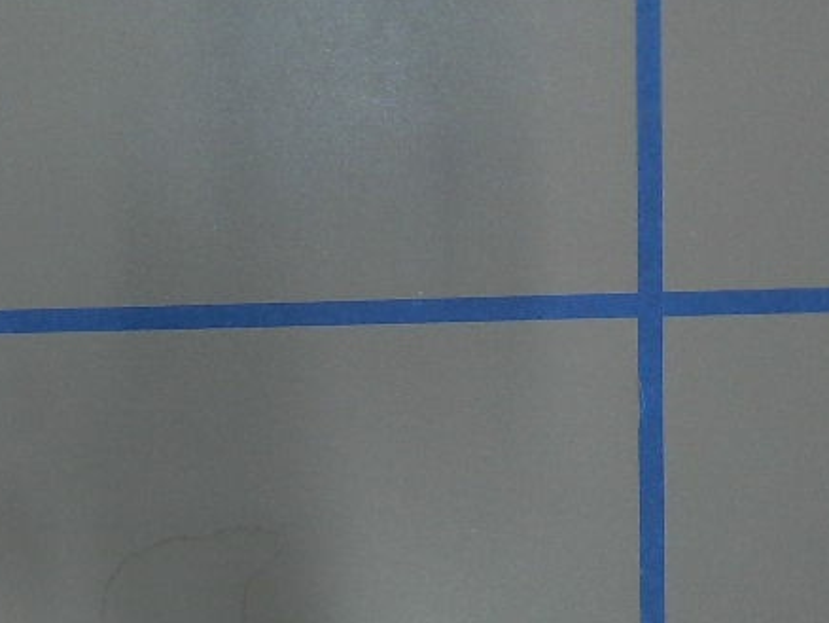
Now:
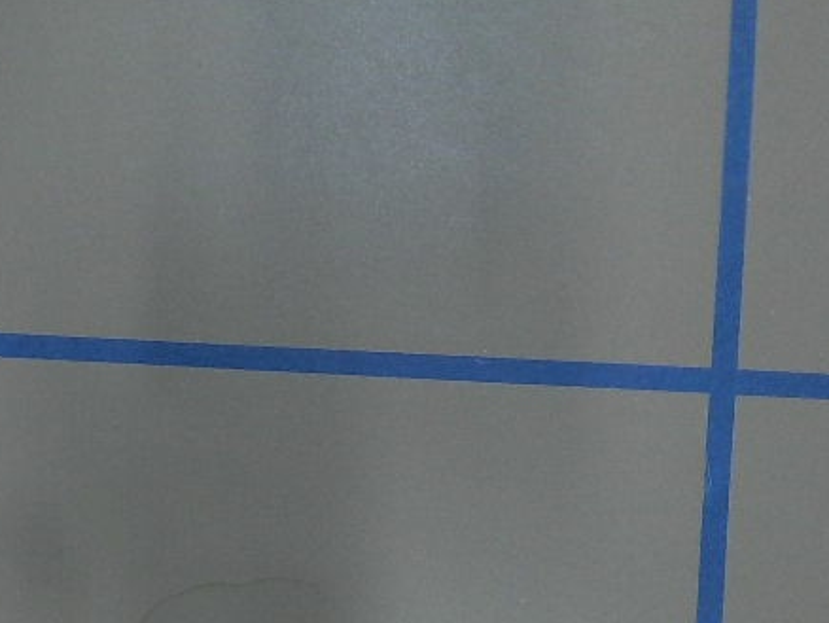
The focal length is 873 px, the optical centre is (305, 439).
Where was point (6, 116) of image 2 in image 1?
out of view
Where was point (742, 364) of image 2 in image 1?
[667, 287]
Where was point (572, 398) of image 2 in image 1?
[507, 332]
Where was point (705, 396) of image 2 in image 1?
[634, 321]
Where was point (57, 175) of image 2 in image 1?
out of view
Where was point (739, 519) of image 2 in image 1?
[674, 436]
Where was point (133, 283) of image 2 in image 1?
[75, 252]
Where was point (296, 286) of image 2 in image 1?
[233, 244]
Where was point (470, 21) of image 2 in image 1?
out of view
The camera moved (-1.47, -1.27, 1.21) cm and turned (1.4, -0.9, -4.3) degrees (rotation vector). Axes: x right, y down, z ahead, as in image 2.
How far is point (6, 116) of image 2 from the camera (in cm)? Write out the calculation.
Same point in image 1: out of view, so can't triangulate
Estimated depth ≈ 36.9 cm
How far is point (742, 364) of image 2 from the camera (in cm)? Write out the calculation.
Same point in image 1: (667, 287)
Lens distortion: small
With the camera's turn undone = (667, 287) rotated by (-1.4, 0.9, 4.3) degrees = (691, 336)
Shift in x = 691 - 742 = -51 px
Pixels from centre = 691 - 305 = 386 px
Depth = (focal length · move right - pixels from centre · move ahead) / shift = (873 · (-1.47) - 386 · 1.21) / (-51) = (-1283.31 - 467.06) / (-51) = -1750.37 / (-51) = 34.3 cm
